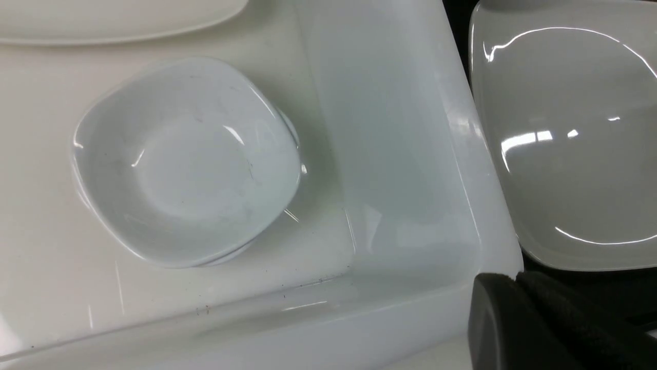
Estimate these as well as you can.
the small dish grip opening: 12 cm
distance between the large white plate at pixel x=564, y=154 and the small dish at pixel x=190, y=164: 31 cm
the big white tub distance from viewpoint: 26 cm
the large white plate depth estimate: 40 cm
